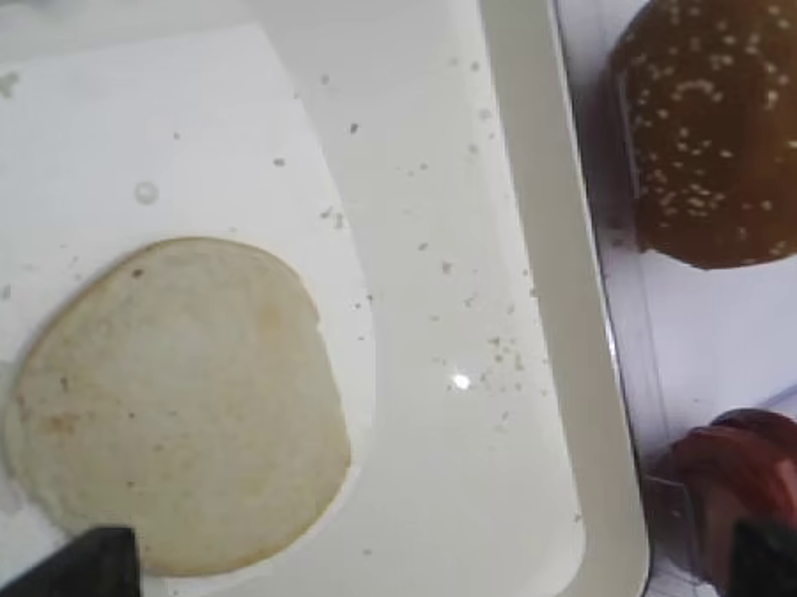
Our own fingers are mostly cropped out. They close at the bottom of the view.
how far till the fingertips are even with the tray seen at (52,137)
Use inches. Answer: That'd be 4.6 inches.
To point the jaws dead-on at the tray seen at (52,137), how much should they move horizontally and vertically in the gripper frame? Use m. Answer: You'd move 0.091 metres to the left and 0.049 metres up.
